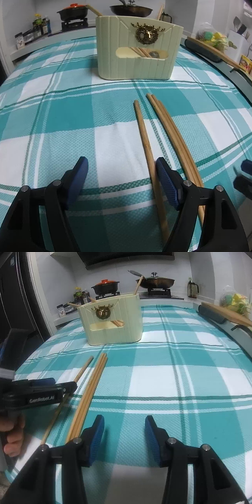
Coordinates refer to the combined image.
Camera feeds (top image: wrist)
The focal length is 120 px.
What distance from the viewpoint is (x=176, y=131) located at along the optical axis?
0.481 feet

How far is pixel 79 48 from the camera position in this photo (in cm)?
34.9

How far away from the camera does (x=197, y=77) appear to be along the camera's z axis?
0.266 meters

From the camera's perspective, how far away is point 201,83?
25.0 centimetres

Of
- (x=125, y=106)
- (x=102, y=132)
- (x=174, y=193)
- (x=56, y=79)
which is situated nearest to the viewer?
(x=174, y=193)

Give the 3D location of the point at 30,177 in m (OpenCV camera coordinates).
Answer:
(-0.109, 0.059, 0.095)

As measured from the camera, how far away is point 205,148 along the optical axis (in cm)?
13.7

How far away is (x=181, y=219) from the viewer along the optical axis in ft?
0.135

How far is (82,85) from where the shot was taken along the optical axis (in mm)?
201

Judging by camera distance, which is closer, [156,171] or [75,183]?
[75,183]

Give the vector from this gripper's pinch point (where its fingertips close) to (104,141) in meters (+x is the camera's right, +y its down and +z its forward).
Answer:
(-0.018, -0.019, 0.004)

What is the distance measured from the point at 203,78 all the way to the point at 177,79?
0.120 m

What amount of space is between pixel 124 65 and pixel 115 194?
19.6 cm

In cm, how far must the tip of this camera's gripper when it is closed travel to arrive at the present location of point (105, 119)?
5.6

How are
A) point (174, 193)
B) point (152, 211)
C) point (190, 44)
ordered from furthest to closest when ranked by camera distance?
point (190, 44)
point (152, 211)
point (174, 193)

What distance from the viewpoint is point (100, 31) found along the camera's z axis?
0.143 meters

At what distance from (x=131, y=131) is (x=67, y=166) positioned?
3.29 inches

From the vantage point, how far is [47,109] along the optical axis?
6.29 inches

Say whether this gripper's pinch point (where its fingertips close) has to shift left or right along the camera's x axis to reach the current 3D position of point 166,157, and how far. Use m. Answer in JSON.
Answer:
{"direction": "right", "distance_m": 0.052}

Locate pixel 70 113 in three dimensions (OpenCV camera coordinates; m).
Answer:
(-0.079, -0.018, 0.157)

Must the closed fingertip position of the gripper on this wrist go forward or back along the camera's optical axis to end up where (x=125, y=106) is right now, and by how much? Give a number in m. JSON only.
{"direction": "forward", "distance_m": 0.041}

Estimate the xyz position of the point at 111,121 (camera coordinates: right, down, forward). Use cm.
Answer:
(-1.9, -0.6, 15.3)

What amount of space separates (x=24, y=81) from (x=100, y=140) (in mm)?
291

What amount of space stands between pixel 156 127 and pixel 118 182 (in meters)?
0.083

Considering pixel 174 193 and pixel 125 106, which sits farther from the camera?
pixel 125 106

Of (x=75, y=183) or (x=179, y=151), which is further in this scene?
(x=179, y=151)

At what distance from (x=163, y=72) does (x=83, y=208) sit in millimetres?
251
